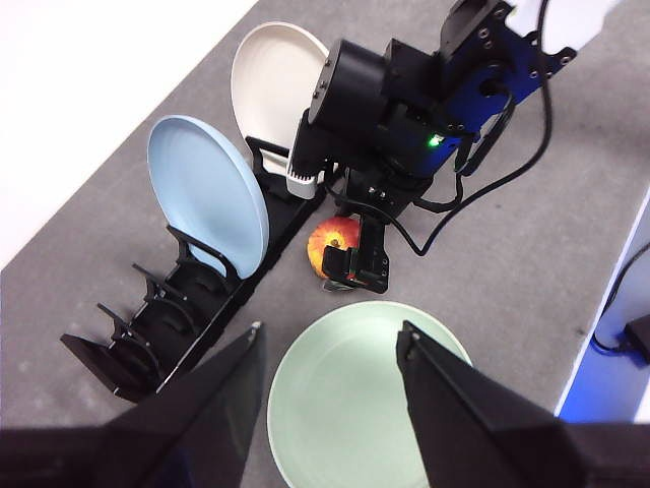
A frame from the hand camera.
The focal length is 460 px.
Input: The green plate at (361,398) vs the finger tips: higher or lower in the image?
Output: lower
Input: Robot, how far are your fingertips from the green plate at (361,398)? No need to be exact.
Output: approx. 351 mm
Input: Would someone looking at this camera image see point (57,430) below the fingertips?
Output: yes
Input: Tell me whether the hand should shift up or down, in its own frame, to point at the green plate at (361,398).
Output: down
